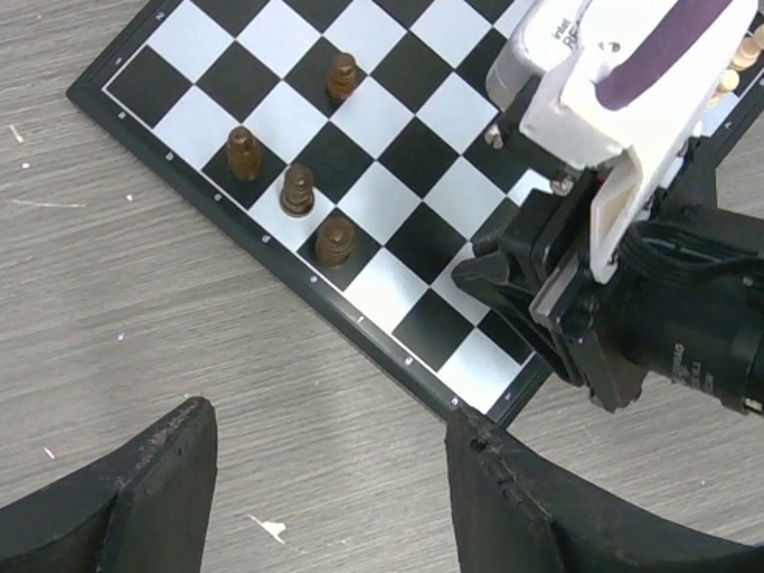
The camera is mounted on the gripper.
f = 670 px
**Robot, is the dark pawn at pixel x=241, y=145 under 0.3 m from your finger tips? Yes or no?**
yes

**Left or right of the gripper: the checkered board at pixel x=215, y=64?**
left

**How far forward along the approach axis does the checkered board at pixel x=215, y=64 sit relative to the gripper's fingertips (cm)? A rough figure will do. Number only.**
24

